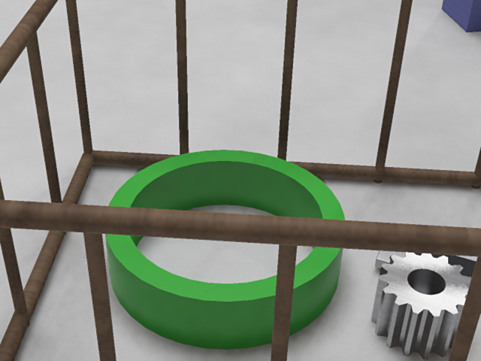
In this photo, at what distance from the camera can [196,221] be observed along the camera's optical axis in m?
0.17

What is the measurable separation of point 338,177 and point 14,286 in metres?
0.16

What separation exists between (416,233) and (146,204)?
0.531 ft

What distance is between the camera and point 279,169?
1.029ft

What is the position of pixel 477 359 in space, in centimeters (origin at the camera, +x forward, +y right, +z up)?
(26.3, 8.5, -6.4)

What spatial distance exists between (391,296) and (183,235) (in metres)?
0.12

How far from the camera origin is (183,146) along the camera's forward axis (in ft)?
1.13

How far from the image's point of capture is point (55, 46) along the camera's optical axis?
1.507 feet

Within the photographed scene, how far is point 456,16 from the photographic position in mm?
500

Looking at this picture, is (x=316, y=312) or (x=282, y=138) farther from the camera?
(x=282, y=138)

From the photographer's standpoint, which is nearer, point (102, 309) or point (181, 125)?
point (102, 309)

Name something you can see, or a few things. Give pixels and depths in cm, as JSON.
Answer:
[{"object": "gear", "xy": [418, 311], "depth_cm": 25.1}]

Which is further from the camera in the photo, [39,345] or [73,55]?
[73,55]

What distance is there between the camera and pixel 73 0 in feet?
1.00

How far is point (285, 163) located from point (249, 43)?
17.1 cm

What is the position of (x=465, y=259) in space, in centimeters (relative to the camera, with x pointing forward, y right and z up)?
(29.3, 9.0, -3.1)

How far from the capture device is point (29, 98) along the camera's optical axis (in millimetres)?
406

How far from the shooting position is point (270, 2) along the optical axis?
1.721 ft
